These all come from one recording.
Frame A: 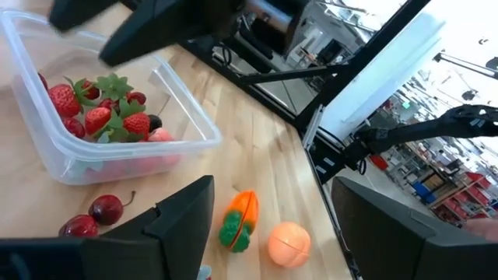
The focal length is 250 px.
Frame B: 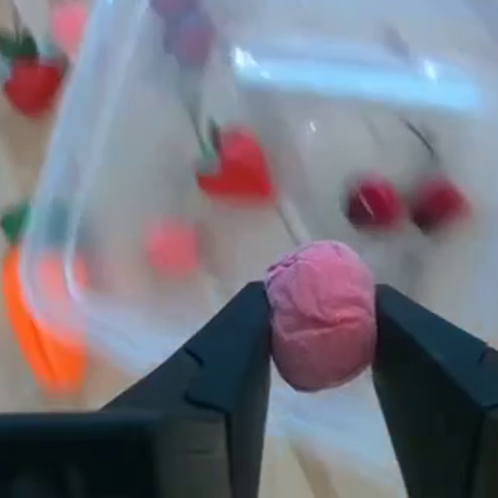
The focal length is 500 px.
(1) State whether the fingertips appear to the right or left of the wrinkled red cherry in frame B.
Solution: left
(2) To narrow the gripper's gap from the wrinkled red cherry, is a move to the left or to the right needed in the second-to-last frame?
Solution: left
